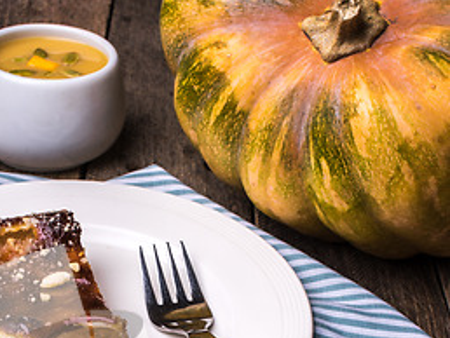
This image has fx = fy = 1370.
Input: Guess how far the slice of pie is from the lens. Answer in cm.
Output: 76.5 centimeters
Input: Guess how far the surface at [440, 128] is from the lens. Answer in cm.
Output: 76.8 centimeters
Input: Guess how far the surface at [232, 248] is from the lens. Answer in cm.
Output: 83.8 centimeters
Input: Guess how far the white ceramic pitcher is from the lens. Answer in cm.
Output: 89.7 centimeters
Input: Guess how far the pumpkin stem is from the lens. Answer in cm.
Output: 79.2 centimeters
